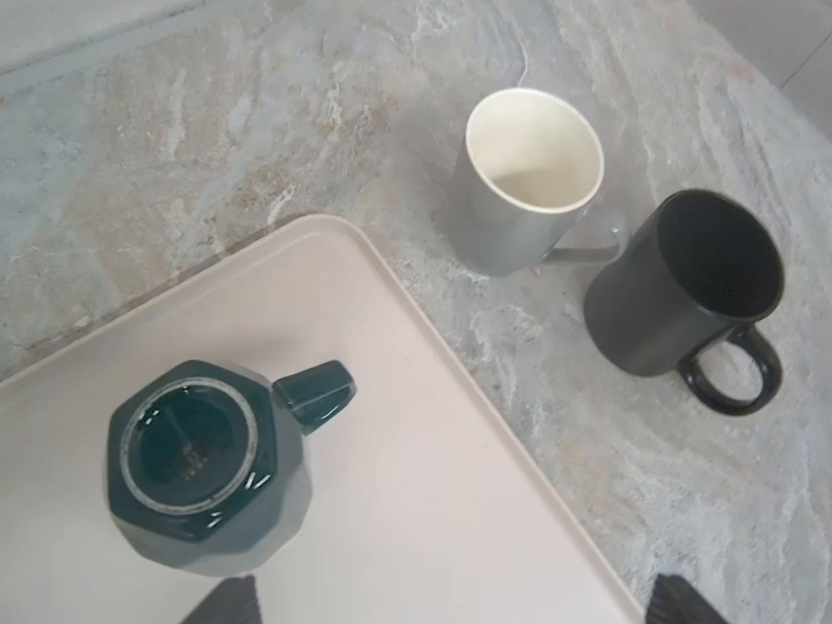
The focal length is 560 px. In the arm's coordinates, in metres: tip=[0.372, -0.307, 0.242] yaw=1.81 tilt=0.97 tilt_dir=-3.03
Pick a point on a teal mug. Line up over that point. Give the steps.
Teal mug: pixel (199, 462)
Spot straight below the gripper: (375, 595)
Gap right in the picture: about -0.073 m
Gap up in the picture: about 0.039 m
Picture right, in the arm's axes = (cos(yaw), sin(yaw)) = (cos(1.81), sin(1.81)) = (-0.237, 0.972)
Picture up, in the arm's axes = (-sin(yaw), cos(yaw)) = (-0.972, -0.237)
Move = gap right * picture right + gap up * picture up = -0.073 * (-0.237, 0.972) + 0.039 * (-0.972, -0.237) = (-0.021, -0.080) m
Target = tip + move = (0.372, -0.307) + (-0.021, -0.080) = (0.351, -0.387) m
Length of the move = sqrt((-0.021)^2 + (-0.080)^2) = 0.083 m
Lined up to begin with (within 0.02 m)? 0.083 >= 0.02, so no
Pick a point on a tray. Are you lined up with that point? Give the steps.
Tray: pixel (416, 617)
Spot straight below the gripper: (375, 595)
Gap right in the picture: about 0.021 m
Gap up in the picture: about -0.009 m
Picture right, in the arm's axes = (cos(yaw), sin(yaw)) = (cos(1.81), sin(1.81)) = (-0.237, 0.972)
Picture up, in the arm's axes = (-sin(yaw), cos(yaw)) = (-0.972, -0.237)
Move = gap right * picture right + gap up * picture up = 0.021 * (-0.237, 0.972) + (-0.009) * (-0.972, -0.237) = (0.004, 0.023) m
Target = tip + move = (0.372, -0.307) + (0.004, 0.023) = (0.376, -0.284) m
Length of the move = sqrt(0.004^2 + 0.023^2) = 0.023 m
Lined up (within 0.02 m)? 0.023 >= 0.02, so no
